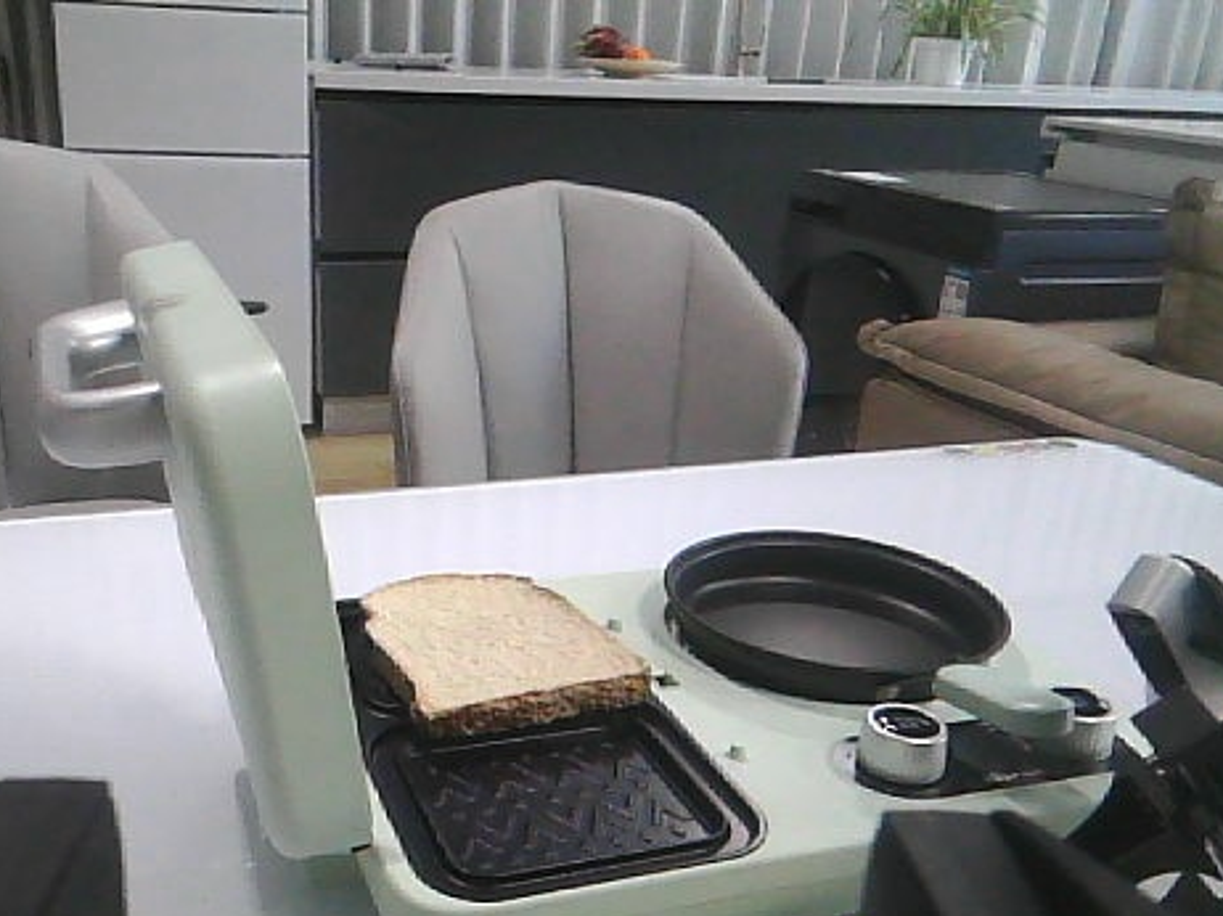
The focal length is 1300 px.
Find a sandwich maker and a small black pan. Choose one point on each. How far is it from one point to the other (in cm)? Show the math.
Sandwich maker: pixel (710, 808), depth ≈ 49.1 cm
Small black pan: pixel (808, 615), depth ≈ 67.0 cm
Difference in the image plane ≈ 10.5 cm
Depth difference = 67.0 - 49.1 = 17.9 cm
Total distance = √(difference in the image plane² + depth difference²) = √(10.5² + 17.9²) = 20.8 cm
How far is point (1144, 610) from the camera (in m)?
0.440
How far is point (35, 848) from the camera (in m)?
0.096
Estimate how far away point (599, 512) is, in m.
0.953
